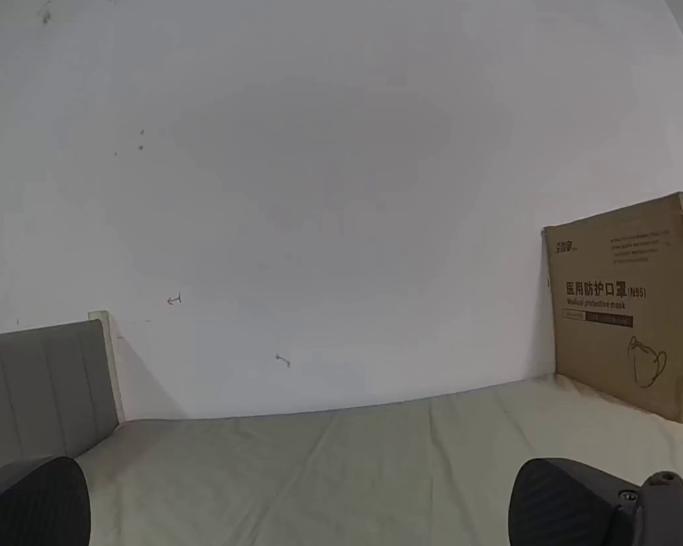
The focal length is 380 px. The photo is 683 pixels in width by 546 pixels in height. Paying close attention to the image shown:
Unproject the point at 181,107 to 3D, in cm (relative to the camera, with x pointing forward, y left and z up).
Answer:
(116.7, 55.1, 59.2)

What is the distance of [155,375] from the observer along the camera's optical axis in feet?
3.711

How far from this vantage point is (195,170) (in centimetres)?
116.1

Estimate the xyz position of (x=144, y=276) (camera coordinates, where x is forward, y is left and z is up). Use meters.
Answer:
(1.142, 0.654, -0.010)

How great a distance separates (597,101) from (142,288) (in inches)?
73.83

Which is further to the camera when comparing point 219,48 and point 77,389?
point 219,48

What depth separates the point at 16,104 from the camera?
1.139 m

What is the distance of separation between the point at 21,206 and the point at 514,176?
187.2cm

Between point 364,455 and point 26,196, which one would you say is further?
point 26,196

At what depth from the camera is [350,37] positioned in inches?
47.09

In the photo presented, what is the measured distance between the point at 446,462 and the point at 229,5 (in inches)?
64.51

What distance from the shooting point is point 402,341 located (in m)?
1.169

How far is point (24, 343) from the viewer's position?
682mm

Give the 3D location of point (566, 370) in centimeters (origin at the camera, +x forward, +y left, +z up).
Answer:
(111.7, -76.9, -32.3)

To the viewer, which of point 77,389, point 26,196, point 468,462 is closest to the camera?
point 468,462

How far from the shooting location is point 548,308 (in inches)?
47.08

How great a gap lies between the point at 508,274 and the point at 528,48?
909 millimetres

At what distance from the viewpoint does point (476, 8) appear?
1215 mm

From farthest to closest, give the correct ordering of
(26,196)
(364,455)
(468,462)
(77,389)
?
(26,196), (77,389), (364,455), (468,462)

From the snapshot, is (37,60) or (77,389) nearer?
(77,389)

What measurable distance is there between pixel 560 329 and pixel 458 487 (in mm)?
808

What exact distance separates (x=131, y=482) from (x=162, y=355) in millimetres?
541

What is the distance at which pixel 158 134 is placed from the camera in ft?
3.808
